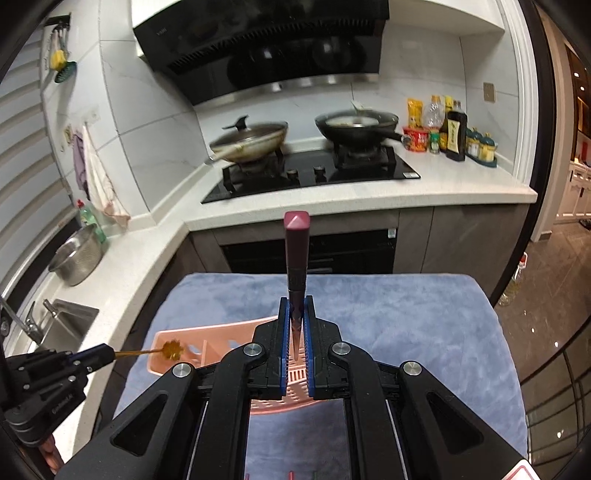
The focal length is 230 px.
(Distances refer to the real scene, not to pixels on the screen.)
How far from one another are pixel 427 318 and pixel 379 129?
0.587 meters

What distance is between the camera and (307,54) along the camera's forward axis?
685mm

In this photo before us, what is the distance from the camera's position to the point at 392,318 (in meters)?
0.350

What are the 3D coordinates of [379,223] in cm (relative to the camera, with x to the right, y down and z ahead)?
(25.2, -7.5, 66.6)

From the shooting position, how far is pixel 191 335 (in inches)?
9.42

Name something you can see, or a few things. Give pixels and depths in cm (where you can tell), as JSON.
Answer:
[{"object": "chopstick", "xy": [296, 254]}, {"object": "gold utensil", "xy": [170, 349], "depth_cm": 23.1}]

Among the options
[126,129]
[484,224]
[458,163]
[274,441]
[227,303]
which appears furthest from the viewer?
[458,163]

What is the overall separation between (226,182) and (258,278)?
51.1cm

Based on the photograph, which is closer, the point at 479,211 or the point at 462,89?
the point at 479,211

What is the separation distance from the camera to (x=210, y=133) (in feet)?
3.441

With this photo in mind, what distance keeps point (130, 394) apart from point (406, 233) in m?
0.857

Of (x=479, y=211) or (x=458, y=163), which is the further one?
(x=458, y=163)

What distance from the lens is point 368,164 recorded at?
758mm

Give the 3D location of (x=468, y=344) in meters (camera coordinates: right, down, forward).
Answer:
(0.274, 0.155, 0.266)

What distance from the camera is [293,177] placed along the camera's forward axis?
2.445ft

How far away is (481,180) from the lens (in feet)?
1.996

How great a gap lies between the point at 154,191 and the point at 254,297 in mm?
595

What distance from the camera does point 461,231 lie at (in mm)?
651
